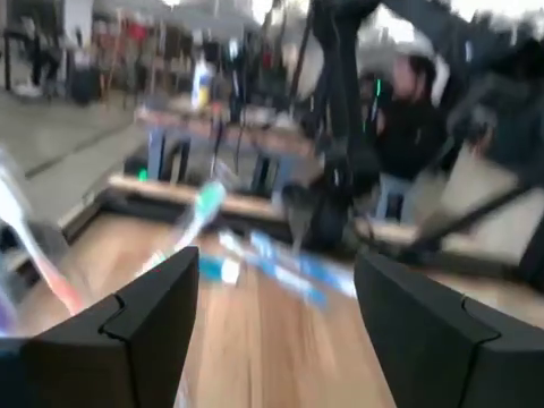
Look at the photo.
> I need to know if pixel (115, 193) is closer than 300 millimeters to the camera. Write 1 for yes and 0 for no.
0
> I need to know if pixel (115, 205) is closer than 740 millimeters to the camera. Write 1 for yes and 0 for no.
1
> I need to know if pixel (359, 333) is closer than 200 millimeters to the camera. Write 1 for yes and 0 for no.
0
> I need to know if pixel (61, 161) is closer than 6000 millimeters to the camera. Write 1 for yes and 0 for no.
1
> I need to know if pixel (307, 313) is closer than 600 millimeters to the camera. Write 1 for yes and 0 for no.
1
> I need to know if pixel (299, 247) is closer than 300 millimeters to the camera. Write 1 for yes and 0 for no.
0
